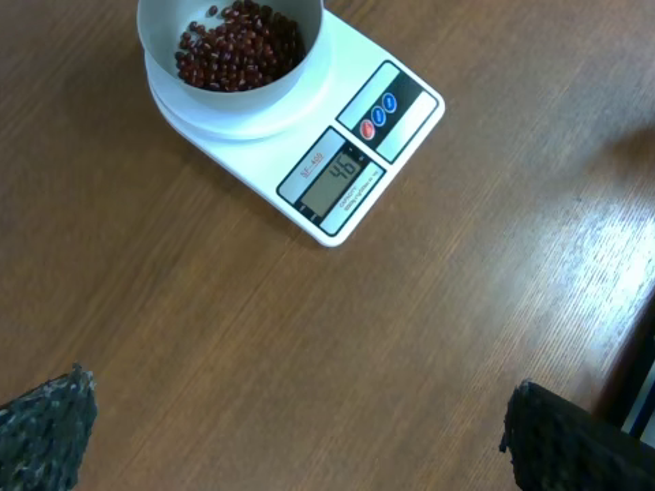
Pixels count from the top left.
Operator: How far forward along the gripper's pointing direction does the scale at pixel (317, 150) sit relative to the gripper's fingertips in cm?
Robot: 26.0
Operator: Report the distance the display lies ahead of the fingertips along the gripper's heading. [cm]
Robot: 25.2
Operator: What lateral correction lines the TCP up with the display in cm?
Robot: 2.3 to the right
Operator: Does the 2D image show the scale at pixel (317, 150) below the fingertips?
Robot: no
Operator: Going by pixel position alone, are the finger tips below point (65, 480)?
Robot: no
